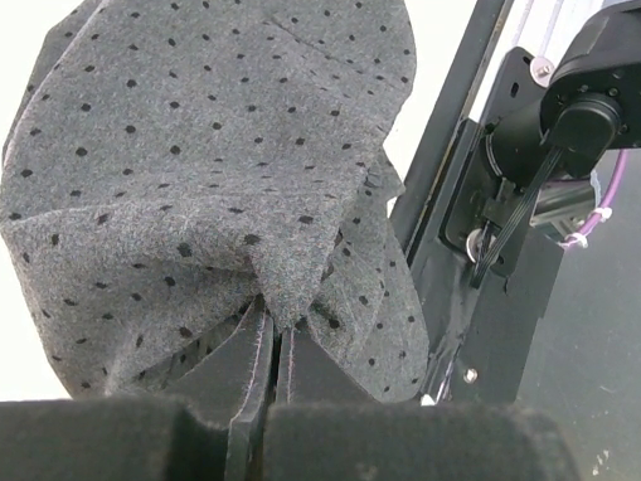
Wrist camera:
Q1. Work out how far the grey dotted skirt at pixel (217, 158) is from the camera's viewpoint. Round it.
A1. 21 cm.

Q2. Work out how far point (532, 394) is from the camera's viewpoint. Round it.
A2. 39 cm.

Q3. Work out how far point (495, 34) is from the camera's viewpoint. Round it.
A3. 45 cm.

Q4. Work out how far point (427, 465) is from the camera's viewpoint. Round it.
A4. 3 cm.

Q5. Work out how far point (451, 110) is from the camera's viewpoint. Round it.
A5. 41 cm.

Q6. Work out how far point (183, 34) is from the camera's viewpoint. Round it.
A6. 22 cm.

